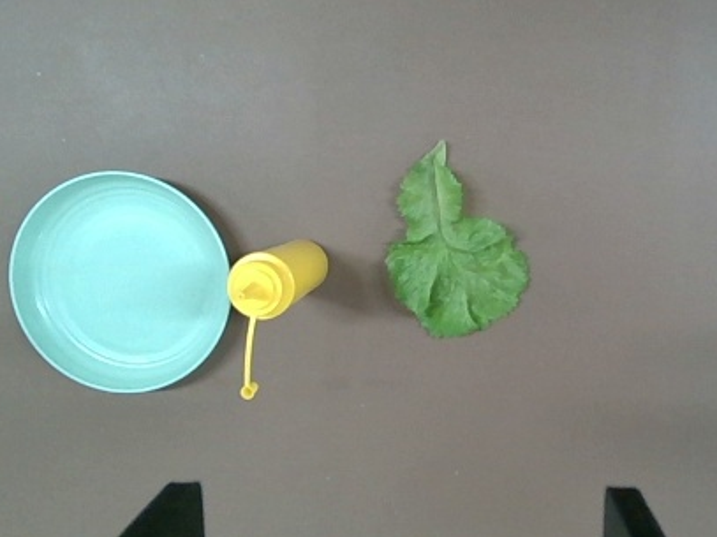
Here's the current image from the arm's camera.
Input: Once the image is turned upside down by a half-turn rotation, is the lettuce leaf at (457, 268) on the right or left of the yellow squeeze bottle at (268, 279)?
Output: Left.
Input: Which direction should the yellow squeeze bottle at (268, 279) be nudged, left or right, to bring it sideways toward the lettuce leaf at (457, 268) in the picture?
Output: Right.
